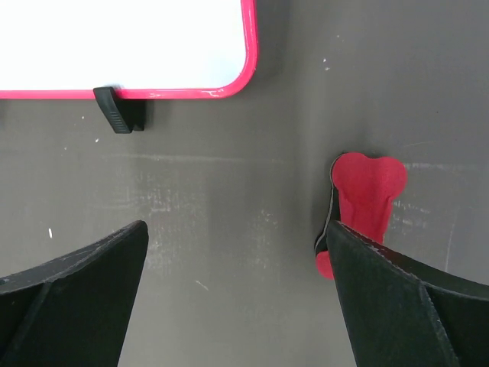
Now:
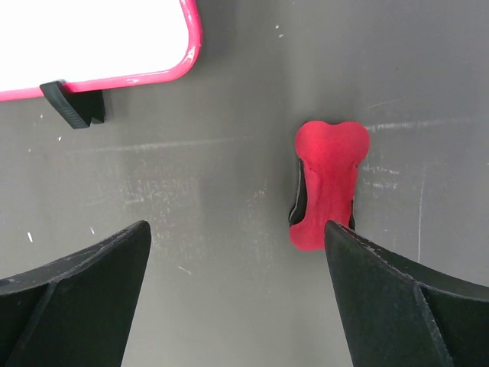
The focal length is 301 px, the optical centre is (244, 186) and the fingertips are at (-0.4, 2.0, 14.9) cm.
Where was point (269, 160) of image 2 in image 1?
[301, 185]
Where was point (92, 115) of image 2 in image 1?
[135, 122]
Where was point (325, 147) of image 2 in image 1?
[361, 178]
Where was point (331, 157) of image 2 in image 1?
[367, 189]
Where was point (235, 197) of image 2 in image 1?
[262, 218]
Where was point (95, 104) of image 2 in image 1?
[139, 112]
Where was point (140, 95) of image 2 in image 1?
[183, 108]
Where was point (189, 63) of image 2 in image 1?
[240, 84]
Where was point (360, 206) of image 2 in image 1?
[387, 240]
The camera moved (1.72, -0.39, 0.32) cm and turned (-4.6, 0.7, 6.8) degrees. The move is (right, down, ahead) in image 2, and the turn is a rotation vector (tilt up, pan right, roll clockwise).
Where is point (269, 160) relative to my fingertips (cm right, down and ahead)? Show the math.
Same point in image 1: (301, 185)
Lens distortion: small
Corrected for the turn = (301, 185) rotated by (4.6, -0.7, -6.8) degrees = (295, 154)
Parallax in x = 295 - 269 = 26 px
Pixels from centre = 295 - 244 = 51 px
Depth = (focal length · move right - pixels from centre · move ahead) / parallax = (301 · 1.72 - 51 · 0.32) / 26 = (517.72 - 16.32) / 26 = 501.4 / 26 = 19.3 cm
Right of the camera = (x - centre x) · depth / focal length = (269 - 244) · 19.3 / 301 = 1.6 cm
Down from the camera = (y - centre y) · depth / focal length = (160 - 186) · 19.3 / 301 = -1.7 cm
Offset = (right, down, depth) - fingertips = (1.6, -1.7, 19.3) - (-0.4, 2.0, 14.9) = (2.0, -3.7, 4.4) cm
Would closing now pinch that exact spot? no
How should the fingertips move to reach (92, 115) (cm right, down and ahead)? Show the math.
Same point in image 1: (135, 122)
Lens distortion: small, but the shift is too small to rely on once the turn is undone
Estimated depth ≈ 19.1 cm
Right of the camera ≈ -9.8 cm
Down from the camera ≈ -4.6 cm
Offset = (right, down, depth) - fingertips = (-9.8, -4.6, 19.1) - (-0.4, 2.0, 14.9) = (-9.4, -6.6, 4.2) cm
Would closing now pinch that exact spot? no
